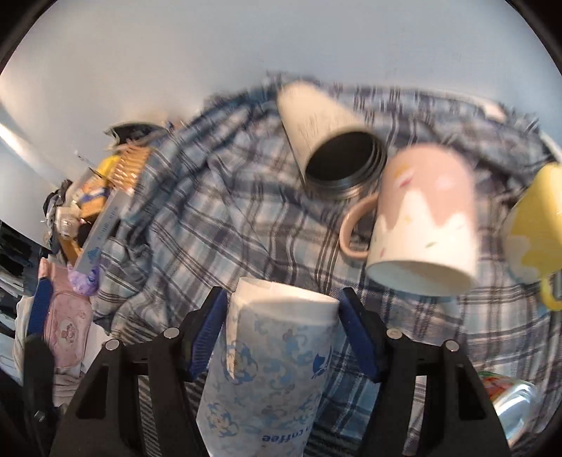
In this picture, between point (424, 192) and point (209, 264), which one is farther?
point (209, 264)

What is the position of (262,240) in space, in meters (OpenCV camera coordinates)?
(-0.018, 0.006, 0.225)

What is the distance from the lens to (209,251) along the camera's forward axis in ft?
0.853

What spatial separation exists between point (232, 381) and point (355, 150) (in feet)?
0.746

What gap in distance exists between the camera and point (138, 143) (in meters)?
0.408

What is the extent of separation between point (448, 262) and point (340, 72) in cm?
34.5

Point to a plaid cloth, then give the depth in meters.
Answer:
[211, 224], 0.276 meters

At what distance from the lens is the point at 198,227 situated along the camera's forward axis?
0.926ft

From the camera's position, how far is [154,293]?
27.3 centimetres

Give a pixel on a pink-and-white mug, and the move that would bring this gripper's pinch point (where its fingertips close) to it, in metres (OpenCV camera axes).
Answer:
[425, 217], offset (0.079, -0.046, -0.030)

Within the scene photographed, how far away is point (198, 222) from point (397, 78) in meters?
0.390

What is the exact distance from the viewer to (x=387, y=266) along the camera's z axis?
0.399 ft

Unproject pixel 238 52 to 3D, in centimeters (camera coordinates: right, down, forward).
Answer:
(-7.3, -32.4, 27.6)

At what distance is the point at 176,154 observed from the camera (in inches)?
12.06

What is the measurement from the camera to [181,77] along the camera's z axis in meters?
0.336

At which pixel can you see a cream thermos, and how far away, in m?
[326, 141], 0.152 m

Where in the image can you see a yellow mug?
(537, 224)

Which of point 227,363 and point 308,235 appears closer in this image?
point 227,363

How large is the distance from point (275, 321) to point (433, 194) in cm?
11.1

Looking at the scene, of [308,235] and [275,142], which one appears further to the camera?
[275,142]

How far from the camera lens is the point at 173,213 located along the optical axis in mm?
285
